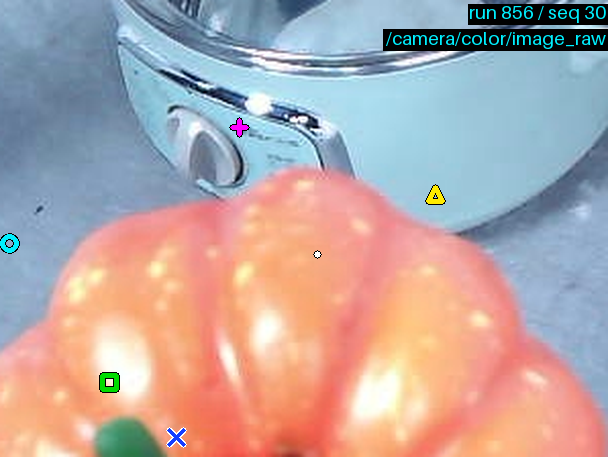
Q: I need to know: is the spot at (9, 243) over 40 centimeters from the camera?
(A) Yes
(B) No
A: (A) Yes
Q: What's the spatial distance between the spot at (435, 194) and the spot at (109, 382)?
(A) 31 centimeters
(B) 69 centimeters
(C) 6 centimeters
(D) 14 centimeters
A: (A) 31 centimeters
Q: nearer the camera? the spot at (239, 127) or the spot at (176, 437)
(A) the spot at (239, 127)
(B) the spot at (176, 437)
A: (B) the spot at (176, 437)
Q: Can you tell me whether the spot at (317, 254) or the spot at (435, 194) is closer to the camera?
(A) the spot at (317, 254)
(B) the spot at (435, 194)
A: (A) the spot at (317, 254)
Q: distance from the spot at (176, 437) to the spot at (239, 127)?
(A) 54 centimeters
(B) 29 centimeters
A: (B) 29 centimeters
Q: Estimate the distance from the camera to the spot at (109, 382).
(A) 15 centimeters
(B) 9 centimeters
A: (B) 9 centimeters
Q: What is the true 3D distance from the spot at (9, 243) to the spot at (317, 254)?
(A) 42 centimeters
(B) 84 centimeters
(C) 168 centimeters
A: (A) 42 centimeters
